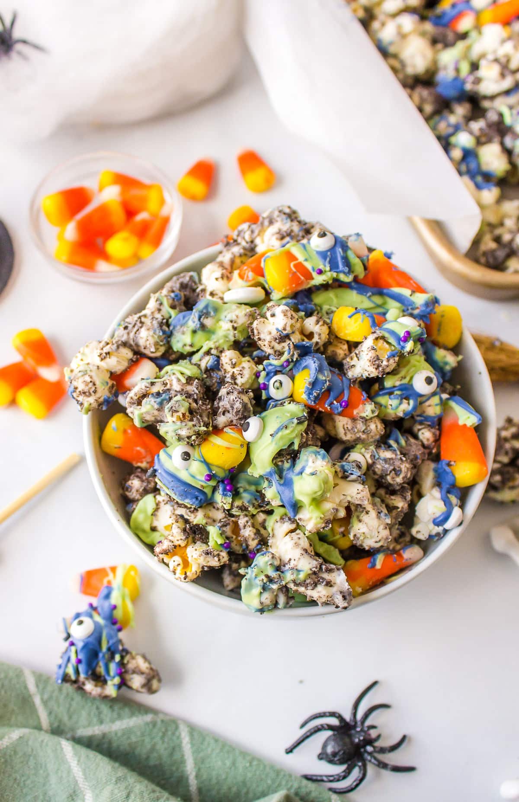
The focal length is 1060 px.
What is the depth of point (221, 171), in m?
0.53
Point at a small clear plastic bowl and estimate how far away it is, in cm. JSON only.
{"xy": [91, 178], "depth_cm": 53.0}
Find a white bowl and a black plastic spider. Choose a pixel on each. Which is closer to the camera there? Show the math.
White bowl: at (208, 579), depth ≈ 41.9 cm
Black plastic spider: at (349, 744), depth ≈ 46.4 cm
Depths: 41.9 < 46.4
Closer to the camera: white bowl
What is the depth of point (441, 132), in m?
0.51
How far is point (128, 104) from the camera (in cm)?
52.0
